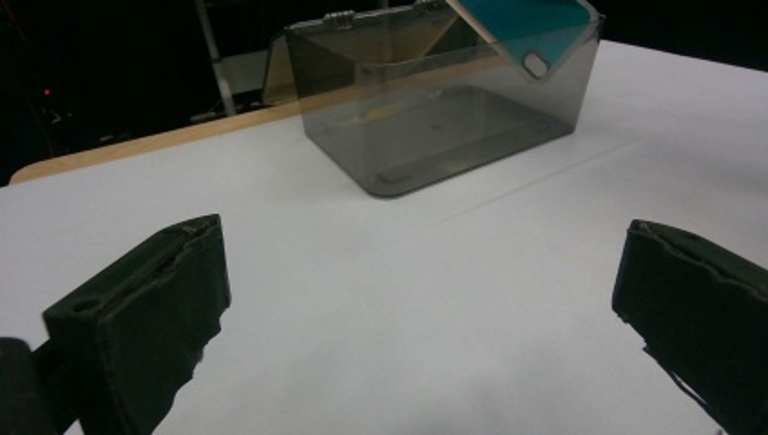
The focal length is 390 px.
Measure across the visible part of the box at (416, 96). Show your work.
Actual size ~ 25.3 cm
Opposite edges: (304, 114), (590, 70)
Apparent size = sqrt((590 - 304)**2 + (114 - 70)**2) = 289 px
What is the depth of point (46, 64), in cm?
154.6
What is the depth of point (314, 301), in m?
0.220
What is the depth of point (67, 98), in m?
1.596
